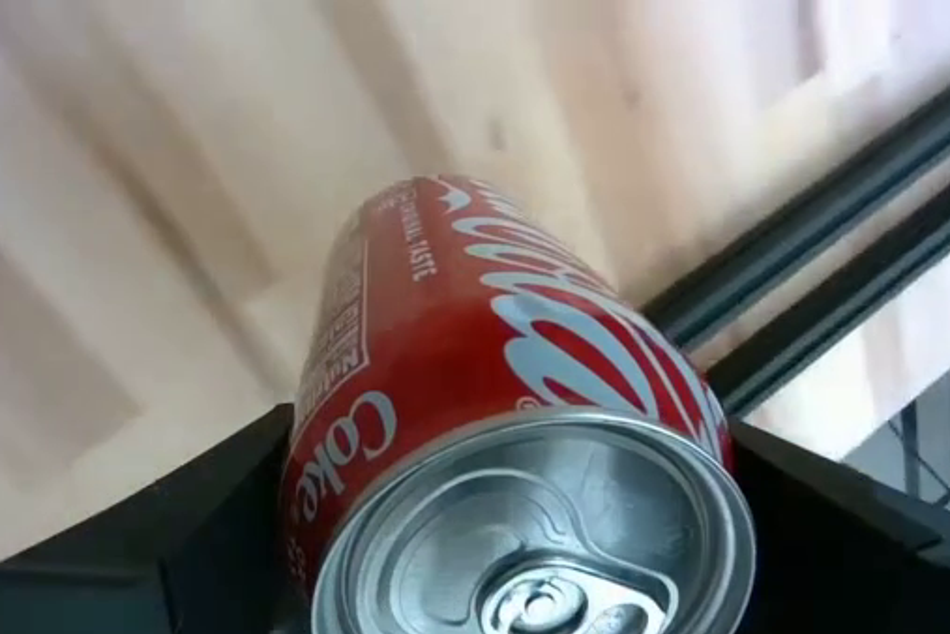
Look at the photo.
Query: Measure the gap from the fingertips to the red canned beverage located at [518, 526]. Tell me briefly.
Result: Roughly 3.6 cm.
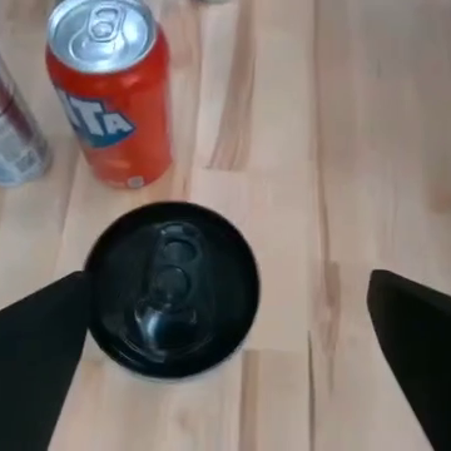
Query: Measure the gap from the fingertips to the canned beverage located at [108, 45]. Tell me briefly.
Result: Roughly 14.4 cm.
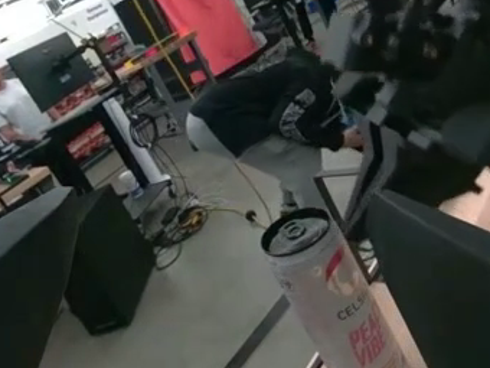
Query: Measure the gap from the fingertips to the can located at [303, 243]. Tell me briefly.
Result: Roughly 23.9 cm.
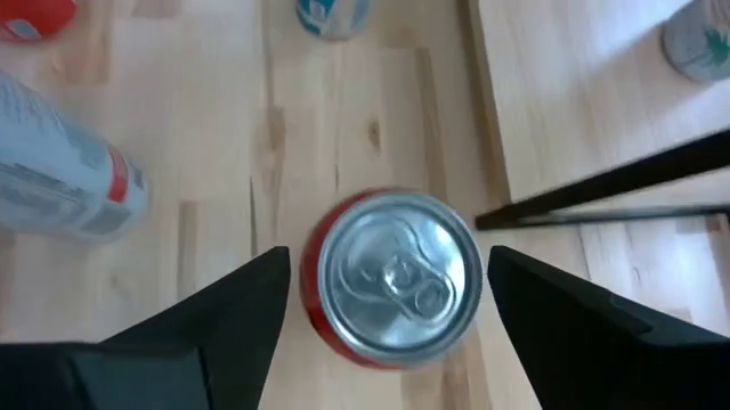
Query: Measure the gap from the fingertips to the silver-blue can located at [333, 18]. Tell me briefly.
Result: Roughly 19.3 cm.
